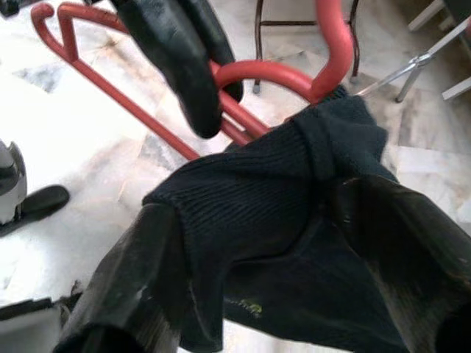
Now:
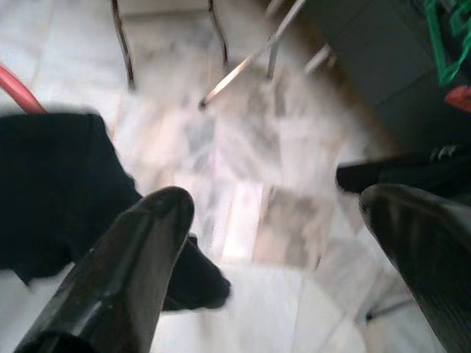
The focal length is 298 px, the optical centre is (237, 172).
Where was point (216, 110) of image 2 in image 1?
hidden
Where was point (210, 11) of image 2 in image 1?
[349, 24]
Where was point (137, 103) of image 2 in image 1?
[257, 105]
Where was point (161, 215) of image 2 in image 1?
on the gripper
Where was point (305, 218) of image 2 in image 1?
hidden
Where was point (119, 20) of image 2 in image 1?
[260, 25]
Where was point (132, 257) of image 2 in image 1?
on the gripper
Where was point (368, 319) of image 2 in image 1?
out of view
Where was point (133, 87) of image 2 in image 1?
[258, 89]
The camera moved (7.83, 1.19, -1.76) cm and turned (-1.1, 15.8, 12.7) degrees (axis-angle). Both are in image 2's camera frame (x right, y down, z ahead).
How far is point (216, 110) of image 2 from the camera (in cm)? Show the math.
Same point in image 1: hidden, so can't triangulate
Estimated depth ~ 113.0 cm
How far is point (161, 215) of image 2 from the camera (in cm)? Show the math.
Same point in image 1: it moves with the camera, so can't triangulate
Estimated depth ~ 7.6 cm
